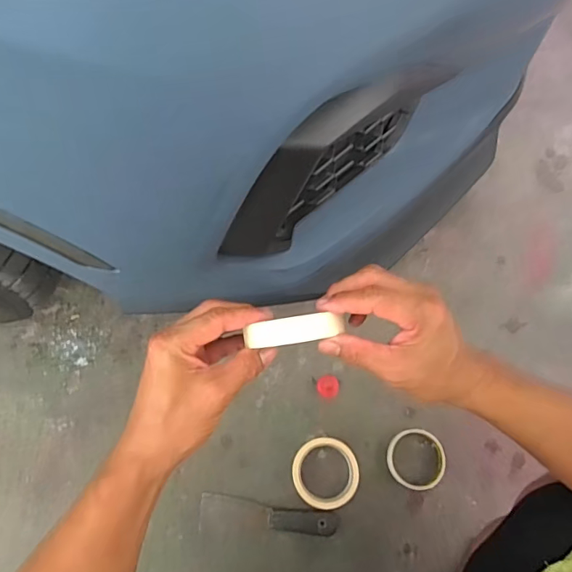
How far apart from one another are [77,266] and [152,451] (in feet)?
0.638

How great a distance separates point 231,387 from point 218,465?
0.414 metres

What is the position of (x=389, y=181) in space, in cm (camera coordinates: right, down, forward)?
(13.4, -13.5, 60.7)

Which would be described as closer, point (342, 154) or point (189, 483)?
point (342, 154)

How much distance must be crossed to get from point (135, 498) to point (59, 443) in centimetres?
47.8

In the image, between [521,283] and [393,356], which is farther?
[521,283]

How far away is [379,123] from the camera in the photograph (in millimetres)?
542

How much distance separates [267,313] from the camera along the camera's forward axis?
14.17 inches

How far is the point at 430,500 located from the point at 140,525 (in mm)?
510

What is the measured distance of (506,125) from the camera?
2.925 feet

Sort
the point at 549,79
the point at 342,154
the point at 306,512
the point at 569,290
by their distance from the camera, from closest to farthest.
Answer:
1. the point at 342,154
2. the point at 306,512
3. the point at 569,290
4. the point at 549,79

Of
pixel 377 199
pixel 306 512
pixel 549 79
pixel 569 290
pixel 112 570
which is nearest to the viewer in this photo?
pixel 112 570

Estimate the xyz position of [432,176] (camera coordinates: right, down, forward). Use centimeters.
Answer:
(19.8, -14.8, 63.7)

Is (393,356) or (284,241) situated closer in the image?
(393,356)

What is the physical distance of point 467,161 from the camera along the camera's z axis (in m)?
0.659

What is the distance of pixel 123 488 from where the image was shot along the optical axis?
31.9 cm

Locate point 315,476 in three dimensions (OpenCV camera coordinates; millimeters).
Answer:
(44, 288, 709)

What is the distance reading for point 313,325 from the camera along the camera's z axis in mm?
361

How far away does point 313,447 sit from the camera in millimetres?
711

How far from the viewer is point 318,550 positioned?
67.1 centimetres

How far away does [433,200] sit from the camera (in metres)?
0.658

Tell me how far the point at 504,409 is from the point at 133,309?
390 millimetres

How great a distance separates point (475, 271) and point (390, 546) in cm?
46.0
